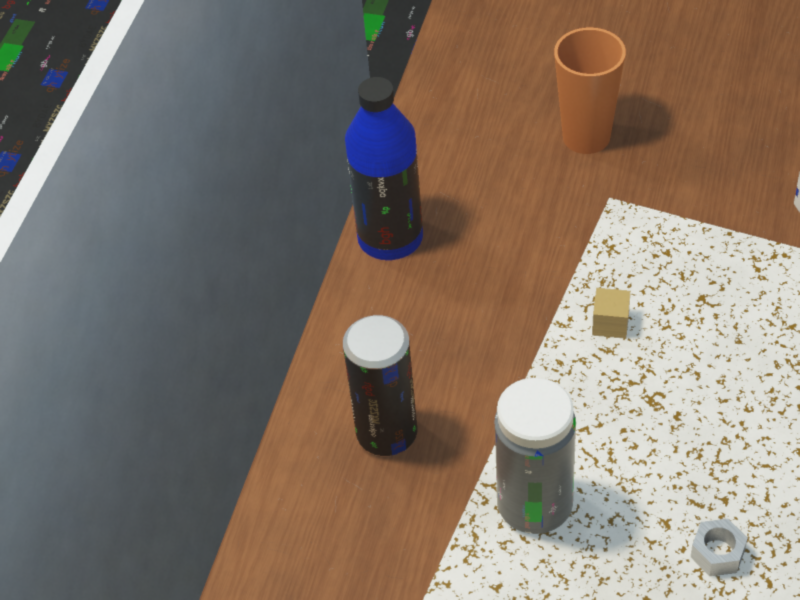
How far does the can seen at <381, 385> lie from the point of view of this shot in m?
1.30

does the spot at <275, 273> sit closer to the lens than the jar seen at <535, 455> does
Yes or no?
No.

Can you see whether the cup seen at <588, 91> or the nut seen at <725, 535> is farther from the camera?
cup

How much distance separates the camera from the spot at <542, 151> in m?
1.60

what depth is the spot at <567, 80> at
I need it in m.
1.51

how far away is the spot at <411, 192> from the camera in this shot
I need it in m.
1.46

